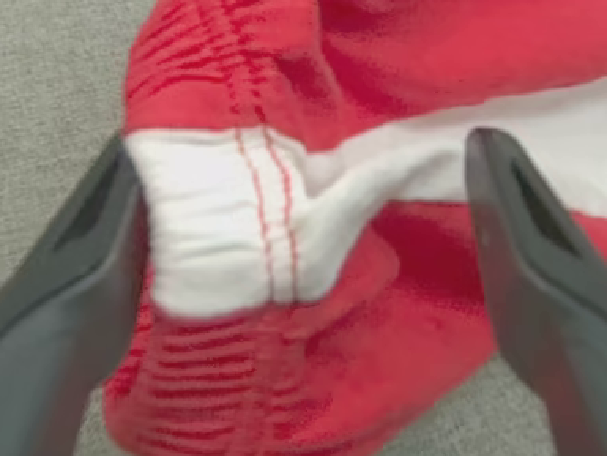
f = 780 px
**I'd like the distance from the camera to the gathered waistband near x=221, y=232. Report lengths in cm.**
around 9.2 cm

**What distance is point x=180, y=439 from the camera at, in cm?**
around 11.3 cm

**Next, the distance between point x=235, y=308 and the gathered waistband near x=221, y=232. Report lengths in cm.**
around 0.9 cm

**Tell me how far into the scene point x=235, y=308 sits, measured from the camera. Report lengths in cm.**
around 9.4 cm

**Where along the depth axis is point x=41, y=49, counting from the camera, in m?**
around 0.212 m

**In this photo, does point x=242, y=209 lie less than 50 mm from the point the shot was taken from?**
no

